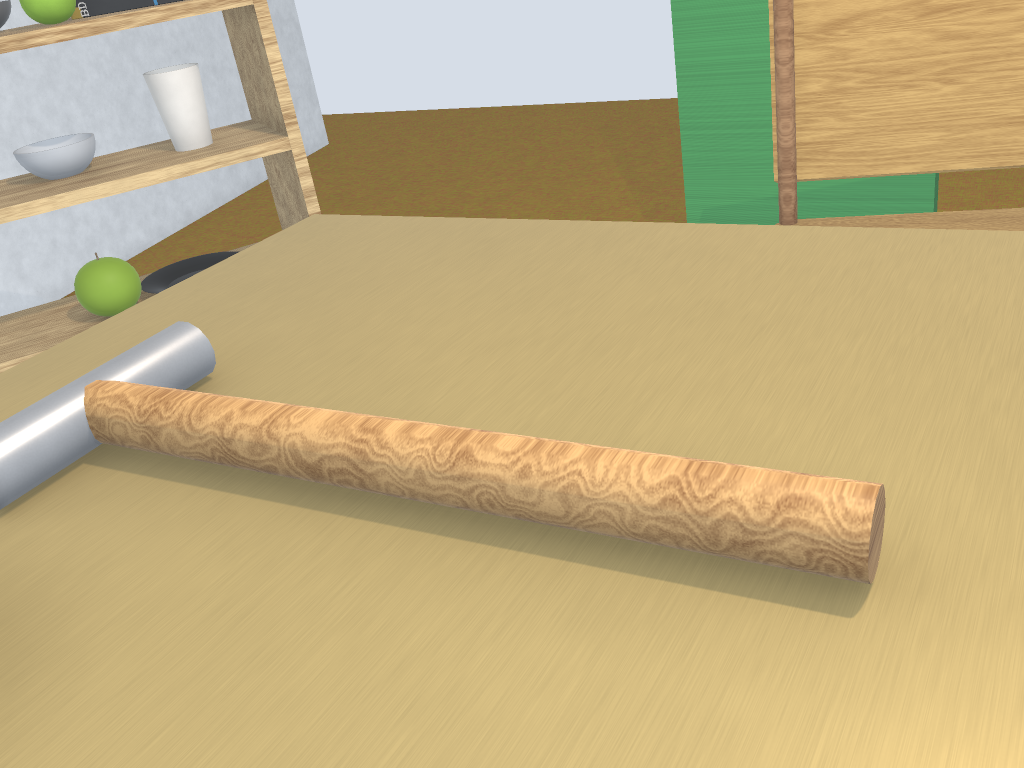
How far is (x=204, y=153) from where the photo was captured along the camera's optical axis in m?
1.23

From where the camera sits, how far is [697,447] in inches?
12.07

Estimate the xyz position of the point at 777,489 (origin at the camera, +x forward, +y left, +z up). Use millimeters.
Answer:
(237, -67, -26)

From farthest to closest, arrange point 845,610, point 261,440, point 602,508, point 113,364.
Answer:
1. point 113,364
2. point 261,440
3. point 602,508
4. point 845,610

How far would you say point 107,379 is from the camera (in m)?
0.37

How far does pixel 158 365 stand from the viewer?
38.8 centimetres

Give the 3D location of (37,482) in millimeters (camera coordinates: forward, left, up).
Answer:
(347, 174, -36)

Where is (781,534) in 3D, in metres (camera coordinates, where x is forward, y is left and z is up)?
(0.233, -0.067, -0.037)

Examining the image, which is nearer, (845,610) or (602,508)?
(845,610)

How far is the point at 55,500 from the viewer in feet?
1.12

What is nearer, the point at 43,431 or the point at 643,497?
the point at 643,497

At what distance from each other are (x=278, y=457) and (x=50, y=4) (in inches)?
40.86

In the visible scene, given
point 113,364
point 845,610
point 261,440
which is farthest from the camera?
point 113,364

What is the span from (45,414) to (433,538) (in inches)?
6.57

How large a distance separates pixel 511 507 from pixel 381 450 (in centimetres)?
4.7

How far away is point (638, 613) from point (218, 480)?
168 millimetres

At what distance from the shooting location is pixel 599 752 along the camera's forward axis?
20.5 cm

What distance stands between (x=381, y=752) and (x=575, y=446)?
98mm

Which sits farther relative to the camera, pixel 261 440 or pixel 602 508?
pixel 261 440

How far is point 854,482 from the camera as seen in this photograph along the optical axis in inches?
9.24

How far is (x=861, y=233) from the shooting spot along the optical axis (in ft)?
1.48

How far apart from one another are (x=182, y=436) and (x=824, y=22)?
126.4 cm

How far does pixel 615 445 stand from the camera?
315 millimetres
